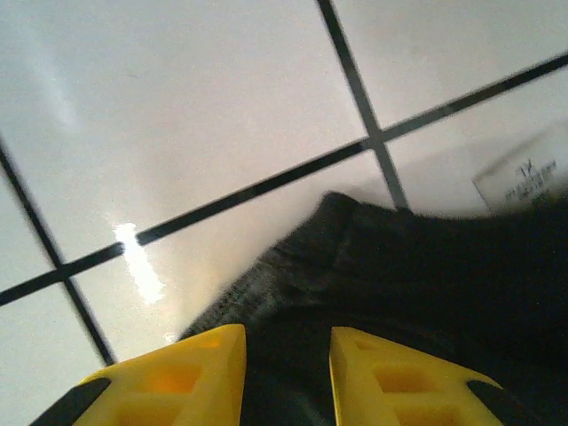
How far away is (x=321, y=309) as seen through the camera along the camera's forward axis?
0.099m

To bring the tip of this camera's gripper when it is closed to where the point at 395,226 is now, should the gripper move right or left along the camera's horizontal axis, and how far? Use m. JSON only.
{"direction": "right", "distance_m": 0.031}

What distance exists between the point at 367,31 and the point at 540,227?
0.076 metres

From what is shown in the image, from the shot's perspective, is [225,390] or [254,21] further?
[254,21]

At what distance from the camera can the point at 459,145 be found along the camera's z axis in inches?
4.03

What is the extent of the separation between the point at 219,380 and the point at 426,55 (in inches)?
3.87

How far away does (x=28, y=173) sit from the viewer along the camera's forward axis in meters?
0.100

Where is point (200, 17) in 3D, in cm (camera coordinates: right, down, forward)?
(-2.3, -5.4, 9.6)

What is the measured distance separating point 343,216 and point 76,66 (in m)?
0.086

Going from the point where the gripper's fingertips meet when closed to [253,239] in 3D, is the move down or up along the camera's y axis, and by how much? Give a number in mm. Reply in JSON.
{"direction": "up", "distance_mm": 27}

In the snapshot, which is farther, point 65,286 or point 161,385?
point 65,286

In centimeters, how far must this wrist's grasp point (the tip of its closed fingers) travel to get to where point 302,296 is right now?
1.3

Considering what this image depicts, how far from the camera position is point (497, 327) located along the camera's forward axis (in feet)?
0.323

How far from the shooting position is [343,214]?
0.101 m

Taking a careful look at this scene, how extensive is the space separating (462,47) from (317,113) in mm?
45

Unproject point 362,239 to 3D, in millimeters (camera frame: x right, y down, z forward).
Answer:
(23, 7, 100)

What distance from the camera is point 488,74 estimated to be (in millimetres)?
100

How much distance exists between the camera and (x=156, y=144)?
3.93 inches

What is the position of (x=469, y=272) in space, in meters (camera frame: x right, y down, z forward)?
(0.053, 0.016, 0.099)

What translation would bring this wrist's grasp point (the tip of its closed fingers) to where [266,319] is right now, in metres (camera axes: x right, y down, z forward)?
(-0.006, -0.005, 0.005)

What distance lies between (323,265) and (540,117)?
0.077m

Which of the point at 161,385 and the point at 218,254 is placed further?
the point at 218,254

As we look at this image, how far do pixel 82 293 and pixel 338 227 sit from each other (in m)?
0.079

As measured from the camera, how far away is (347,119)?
0.330ft

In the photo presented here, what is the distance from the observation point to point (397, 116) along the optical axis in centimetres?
10.1
